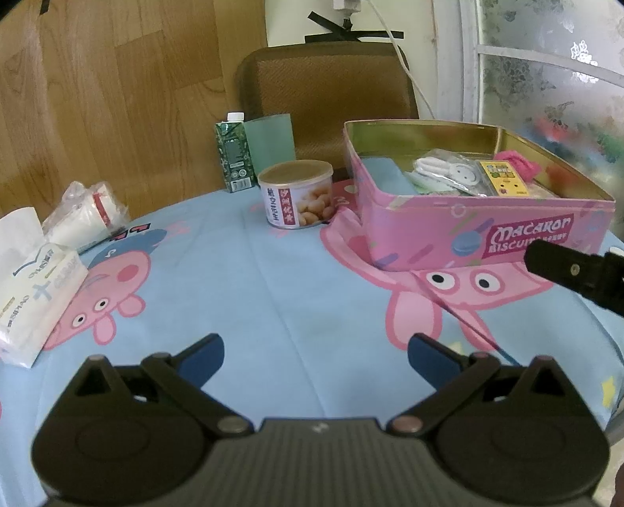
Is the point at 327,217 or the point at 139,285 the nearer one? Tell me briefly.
The point at 139,285, I think.
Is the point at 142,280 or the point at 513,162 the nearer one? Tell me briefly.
The point at 142,280, I think.
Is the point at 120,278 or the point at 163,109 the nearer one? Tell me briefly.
The point at 120,278, I think.
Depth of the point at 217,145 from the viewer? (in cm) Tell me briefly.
Looks like 44.9 cm.
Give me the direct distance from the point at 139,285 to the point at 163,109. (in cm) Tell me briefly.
Just about 30.7 cm.
